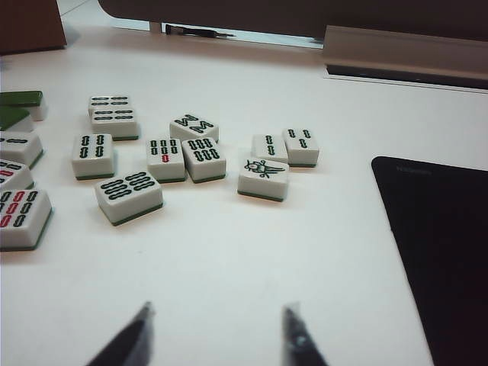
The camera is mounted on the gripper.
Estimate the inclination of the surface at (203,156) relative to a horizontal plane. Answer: 2 deg
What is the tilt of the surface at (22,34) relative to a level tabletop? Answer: 86 deg
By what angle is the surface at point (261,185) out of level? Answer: 84 deg
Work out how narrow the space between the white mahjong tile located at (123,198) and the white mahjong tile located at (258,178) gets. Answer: 7 centimeters
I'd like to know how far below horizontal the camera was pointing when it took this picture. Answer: 38 deg
